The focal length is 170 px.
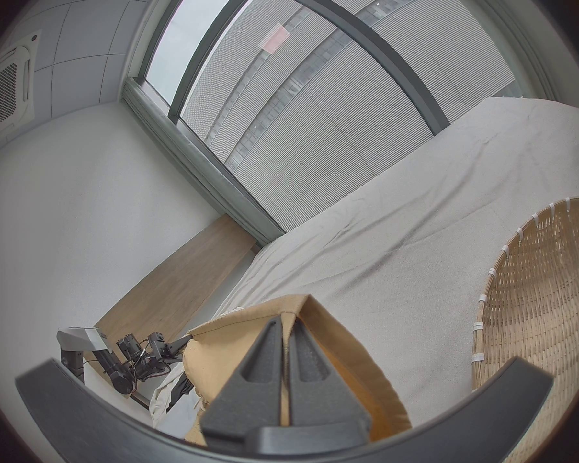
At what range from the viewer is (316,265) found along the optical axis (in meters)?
0.59

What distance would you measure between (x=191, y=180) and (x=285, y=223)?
966 mm

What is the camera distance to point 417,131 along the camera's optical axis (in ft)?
2.46

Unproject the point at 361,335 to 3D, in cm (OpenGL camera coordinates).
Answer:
(13.0, -18.6, -26.0)

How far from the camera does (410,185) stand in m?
0.51

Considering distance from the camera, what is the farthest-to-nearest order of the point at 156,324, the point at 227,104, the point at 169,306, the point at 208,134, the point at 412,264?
the point at 208,134 > the point at 227,104 > the point at 169,306 > the point at 156,324 > the point at 412,264

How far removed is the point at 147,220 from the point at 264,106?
1186mm

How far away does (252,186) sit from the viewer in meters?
1.37

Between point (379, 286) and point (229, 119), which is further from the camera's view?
point (229, 119)

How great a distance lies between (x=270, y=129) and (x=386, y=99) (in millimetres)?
773

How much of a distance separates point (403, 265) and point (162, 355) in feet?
1.92

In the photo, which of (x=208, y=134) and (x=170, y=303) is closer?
(x=170, y=303)

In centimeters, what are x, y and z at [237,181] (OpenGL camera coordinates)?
(-45.2, 43.7, -140.1)

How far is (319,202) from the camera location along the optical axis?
1212mm

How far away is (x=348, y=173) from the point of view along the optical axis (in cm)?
103.2

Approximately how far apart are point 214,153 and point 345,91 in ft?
3.79

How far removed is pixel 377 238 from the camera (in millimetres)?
450

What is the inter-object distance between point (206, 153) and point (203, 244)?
809mm

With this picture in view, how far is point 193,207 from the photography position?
1.35 meters

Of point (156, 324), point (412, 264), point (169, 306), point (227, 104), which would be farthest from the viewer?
point (227, 104)

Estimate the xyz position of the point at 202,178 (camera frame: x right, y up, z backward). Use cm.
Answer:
(-73.6, 45.1, -128.9)

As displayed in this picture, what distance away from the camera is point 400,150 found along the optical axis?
84.1cm

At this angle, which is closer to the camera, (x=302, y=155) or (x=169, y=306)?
(x=169, y=306)
